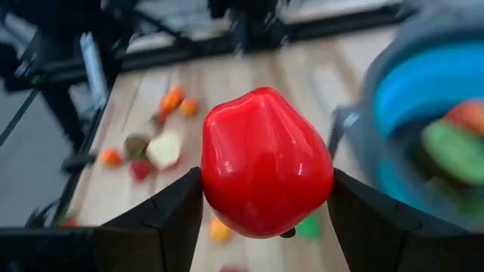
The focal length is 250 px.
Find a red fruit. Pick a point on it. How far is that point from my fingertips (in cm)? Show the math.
Where the fingertips would meet: pixel (266, 178), depth ≈ 10.9 cm
Red fruit: pixel (268, 166), depth ≈ 8.3 cm
Forward = object depth − fingertip depth = 8.3 − 10.9 = -2.6 cm
Right of the fingertips ≈ -0.2 cm
Down from the fingertips ≈ -0.8 cm
Distance = √(forward² + right² + down²) = √((-2.6)² + (-0.2)² + (-0.8)²) = 2.7 cm
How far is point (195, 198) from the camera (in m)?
0.088
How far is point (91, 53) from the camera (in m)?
0.525
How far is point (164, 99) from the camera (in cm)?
48.5
